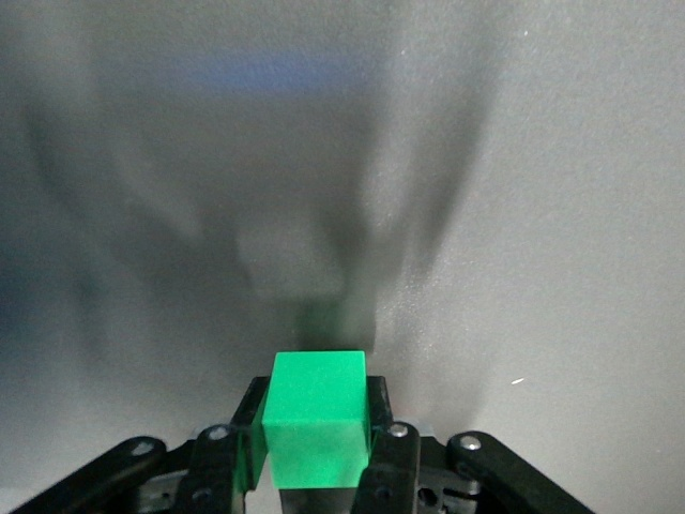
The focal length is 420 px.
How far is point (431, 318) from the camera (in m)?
0.163
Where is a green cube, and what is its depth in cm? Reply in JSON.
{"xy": [315, 422], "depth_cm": 13.5}
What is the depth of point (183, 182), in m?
0.136
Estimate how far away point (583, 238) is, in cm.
14.5
